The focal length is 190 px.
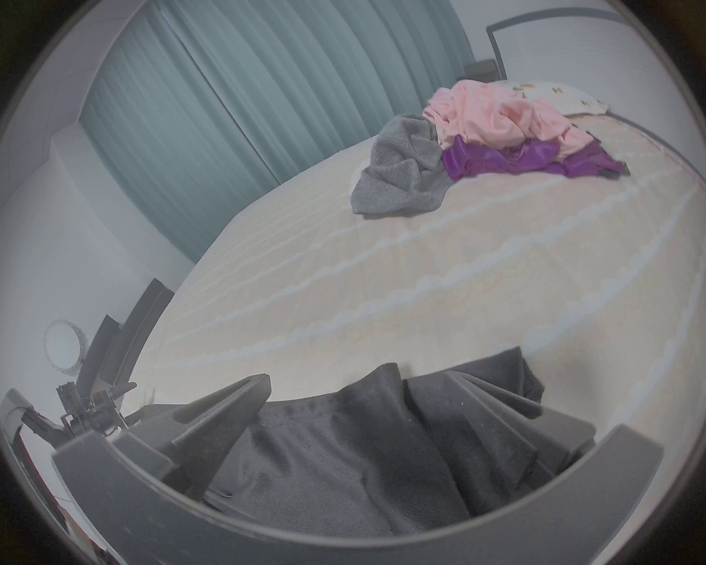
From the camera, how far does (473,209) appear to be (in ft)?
0.620

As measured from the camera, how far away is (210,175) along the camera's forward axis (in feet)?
4.096

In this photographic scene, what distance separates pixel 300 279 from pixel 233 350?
135 millimetres

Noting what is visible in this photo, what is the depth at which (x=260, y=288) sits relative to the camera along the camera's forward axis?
0.955 ft

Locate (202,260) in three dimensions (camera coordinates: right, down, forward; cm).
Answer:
(-79.6, -12.1, 84.0)

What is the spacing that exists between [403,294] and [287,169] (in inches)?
60.11

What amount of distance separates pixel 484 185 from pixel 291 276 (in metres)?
0.300

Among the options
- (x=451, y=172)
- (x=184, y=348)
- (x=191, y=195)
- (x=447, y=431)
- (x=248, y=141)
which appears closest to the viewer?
(x=447, y=431)

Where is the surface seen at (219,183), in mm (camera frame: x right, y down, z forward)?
(-1144, -854, 1309)

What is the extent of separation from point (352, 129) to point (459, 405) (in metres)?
1.512

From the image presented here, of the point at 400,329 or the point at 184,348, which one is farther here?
the point at 184,348

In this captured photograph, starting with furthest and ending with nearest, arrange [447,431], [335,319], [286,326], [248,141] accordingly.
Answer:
[248,141], [286,326], [335,319], [447,431]

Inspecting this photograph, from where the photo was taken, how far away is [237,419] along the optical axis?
0.059 metres

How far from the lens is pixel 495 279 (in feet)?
0.425

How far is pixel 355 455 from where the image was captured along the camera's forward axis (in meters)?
0.089

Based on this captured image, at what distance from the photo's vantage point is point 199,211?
58.53 inches

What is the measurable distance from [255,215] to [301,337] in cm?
80.0

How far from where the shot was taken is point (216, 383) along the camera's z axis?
0.197 meters

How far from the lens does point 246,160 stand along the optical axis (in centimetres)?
120.2

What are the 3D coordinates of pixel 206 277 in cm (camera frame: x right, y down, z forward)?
(-47.8, -1.7, 52.9)

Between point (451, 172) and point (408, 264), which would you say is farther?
point (451, 172)

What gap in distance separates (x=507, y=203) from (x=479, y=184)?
63 millimetres
